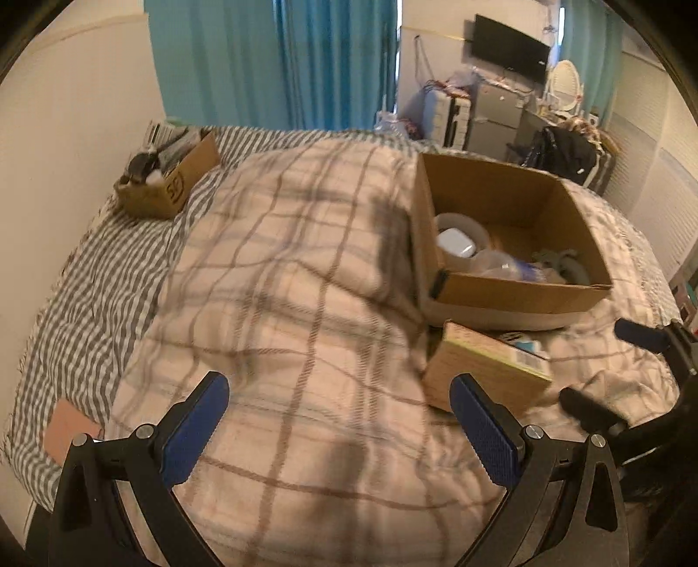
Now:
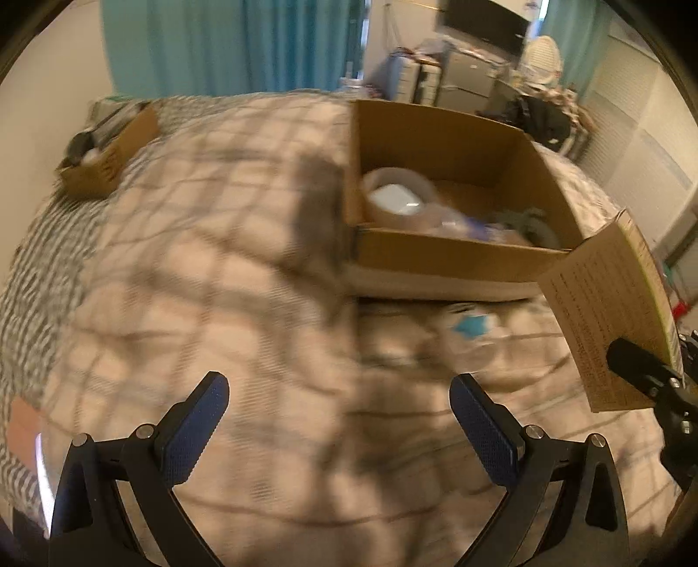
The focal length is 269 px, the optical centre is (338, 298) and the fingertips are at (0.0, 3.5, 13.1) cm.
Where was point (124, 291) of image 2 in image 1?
[235, 311]
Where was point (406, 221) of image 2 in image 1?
[471, 264]
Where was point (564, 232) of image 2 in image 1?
[593, 269]
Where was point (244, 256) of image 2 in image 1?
[341, 288]
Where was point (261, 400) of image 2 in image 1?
[365, 408]
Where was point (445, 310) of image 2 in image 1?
[500, 338]
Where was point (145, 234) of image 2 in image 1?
[239, 261]
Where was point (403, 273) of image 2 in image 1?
[472, 307]
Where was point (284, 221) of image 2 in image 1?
[371, 260]
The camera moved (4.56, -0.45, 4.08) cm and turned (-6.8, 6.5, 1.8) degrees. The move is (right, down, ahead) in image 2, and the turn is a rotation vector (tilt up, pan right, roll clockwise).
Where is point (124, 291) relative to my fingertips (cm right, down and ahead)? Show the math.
In image 1: (235, 311)
Lens distortion: too large to triangulate
Depth ≈ 14.1 cm
Right of the camera ≈ -14.7 cm
Down from the camera ≈ -0.5 cm
Offset = (right, down, depth) - fingertips = (-14.7, -0.5, 14.1) - (0.0, 3.5, 13.1) = (-14.7, -4.0, 1.0) cm
Between the fingers? no
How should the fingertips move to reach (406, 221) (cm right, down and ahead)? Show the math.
In image 1: (471, 264)
Lens distortion: too large to triangulate
Depth ≈ 24.4 cm
Right of the camera ≈ 6.5 cm
Down from the camera ≈ -7.3 cm
Offset = (right, down, depth) - fingertips = (6.5, -7.3, 24.4) - (0.0, 3.5, 13.1) = (6.5, -10.8, 11.3) cm
Between the fingers? no
